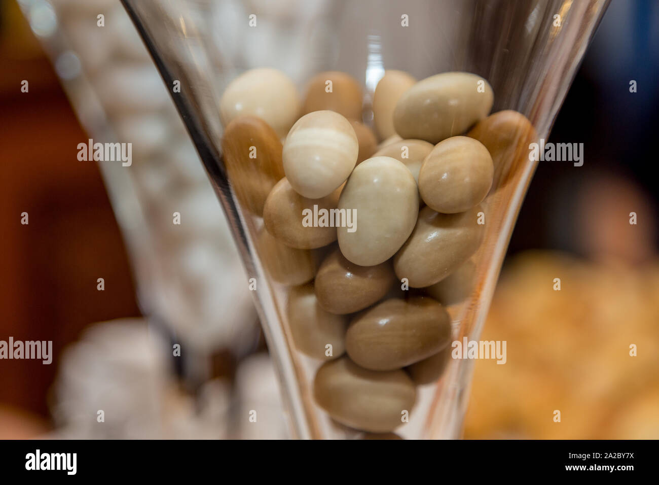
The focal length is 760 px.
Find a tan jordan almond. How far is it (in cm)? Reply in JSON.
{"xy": [377, 210], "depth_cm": 18.1}
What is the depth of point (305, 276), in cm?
19.7
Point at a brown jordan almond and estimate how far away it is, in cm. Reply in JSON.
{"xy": [398, 333], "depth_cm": 19.3}
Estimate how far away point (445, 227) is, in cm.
18.7
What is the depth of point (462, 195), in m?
0.181
